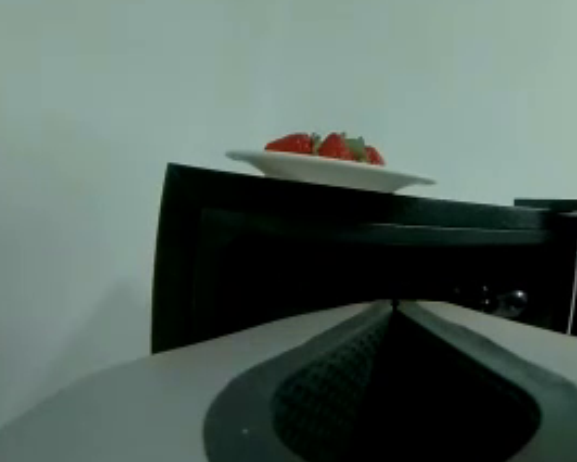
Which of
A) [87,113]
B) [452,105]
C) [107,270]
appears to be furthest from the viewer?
[452,105]

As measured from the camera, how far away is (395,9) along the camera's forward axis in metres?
0.81

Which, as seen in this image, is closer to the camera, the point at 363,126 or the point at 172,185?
the point at 172,185

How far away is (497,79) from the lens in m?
0.77

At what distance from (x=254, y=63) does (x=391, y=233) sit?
862mm

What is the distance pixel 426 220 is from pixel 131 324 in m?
0.73

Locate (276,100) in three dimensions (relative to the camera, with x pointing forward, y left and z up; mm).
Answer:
(935, 48, 378)

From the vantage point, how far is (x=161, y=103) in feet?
2.32

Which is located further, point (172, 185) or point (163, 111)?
point (163, 111)

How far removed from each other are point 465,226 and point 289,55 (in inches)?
34.34

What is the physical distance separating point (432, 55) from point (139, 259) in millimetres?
947

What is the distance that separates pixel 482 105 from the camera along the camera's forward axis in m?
0.80

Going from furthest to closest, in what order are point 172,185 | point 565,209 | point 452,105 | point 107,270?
point 452,105
point 107,270
point 565,209
point 172,185

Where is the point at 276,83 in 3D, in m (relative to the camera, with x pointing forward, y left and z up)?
(0.927, 0.052, 0.431)

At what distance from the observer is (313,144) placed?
0.748ft

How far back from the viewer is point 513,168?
80.5cm

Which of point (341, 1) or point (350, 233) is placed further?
point (341, 1)

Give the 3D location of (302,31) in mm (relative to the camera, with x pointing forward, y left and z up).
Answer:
(887, -15, 598)

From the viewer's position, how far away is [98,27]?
19.19 inches

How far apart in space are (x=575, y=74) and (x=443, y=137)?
0.53 m

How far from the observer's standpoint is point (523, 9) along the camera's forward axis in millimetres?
702

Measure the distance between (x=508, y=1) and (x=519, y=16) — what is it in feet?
0.21

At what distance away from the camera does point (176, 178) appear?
18.1 cm
